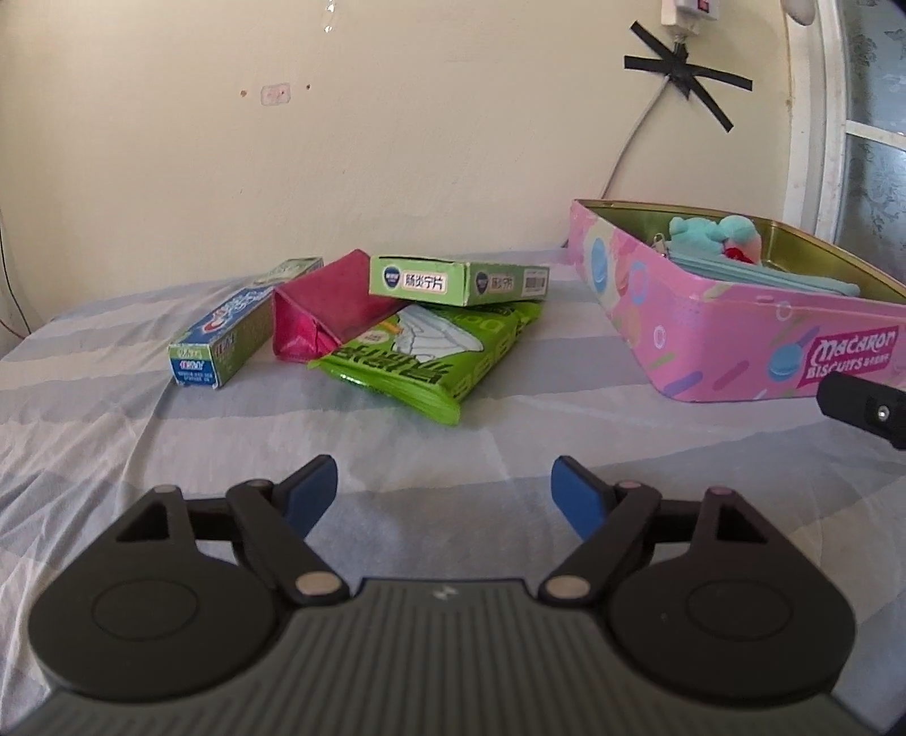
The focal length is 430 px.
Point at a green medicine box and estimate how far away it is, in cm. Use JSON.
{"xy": [458, 279], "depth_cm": 22.2}
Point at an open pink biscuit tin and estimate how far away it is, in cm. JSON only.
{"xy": [736, 339], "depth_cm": 17.2}
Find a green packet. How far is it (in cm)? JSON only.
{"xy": [430, 356], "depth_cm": 20.6}
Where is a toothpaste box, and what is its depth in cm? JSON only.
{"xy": [226, 334], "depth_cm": 23.2}
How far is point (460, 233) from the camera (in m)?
0.449
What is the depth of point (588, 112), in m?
0.386
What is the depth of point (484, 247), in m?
0.459
